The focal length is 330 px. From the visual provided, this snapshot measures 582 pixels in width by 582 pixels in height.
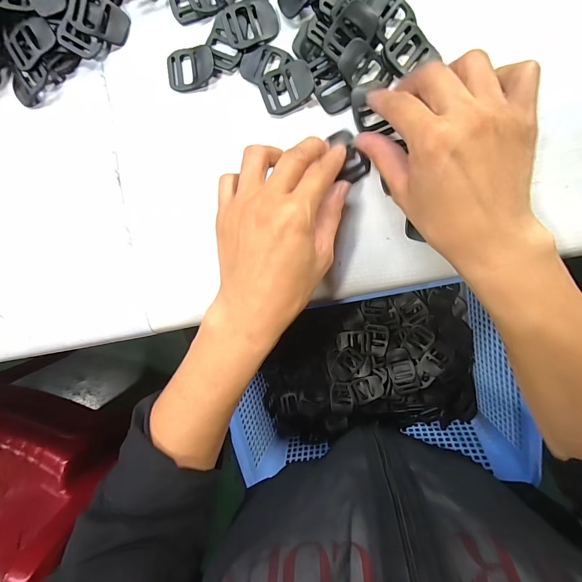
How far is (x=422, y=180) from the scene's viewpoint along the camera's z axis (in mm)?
179

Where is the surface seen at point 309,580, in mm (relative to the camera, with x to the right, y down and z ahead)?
(10, 156, 180)

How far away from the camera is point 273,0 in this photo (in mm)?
242

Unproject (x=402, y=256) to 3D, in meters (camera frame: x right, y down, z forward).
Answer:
(0.084, -0.026, 0.246)

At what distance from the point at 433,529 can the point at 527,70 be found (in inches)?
10.22

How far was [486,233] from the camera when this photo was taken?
180mm

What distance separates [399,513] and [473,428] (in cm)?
24.2

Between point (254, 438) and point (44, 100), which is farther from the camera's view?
point (254, 438)

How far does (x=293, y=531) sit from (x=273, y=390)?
219 mm

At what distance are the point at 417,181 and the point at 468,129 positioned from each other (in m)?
0.03

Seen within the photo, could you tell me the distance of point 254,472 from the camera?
0.38m

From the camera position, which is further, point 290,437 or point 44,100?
point 290,437

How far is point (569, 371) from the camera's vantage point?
0.20 meters

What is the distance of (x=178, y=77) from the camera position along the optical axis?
254 mm

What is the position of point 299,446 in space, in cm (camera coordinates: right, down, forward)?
(1.2, 20.1, 43.1)

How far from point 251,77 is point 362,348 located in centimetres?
28.8

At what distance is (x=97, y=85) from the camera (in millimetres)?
264

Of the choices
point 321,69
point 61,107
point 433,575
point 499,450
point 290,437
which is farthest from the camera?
point 290,437

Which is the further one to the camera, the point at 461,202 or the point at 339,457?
the point at 339,457

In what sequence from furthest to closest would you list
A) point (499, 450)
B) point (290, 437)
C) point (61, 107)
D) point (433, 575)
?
point (290, 437), point (499, 450), point (61, 107), point (433, 575)

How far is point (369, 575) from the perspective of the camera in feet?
0.59

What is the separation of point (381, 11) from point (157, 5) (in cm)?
17.1

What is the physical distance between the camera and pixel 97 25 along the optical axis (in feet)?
0.82
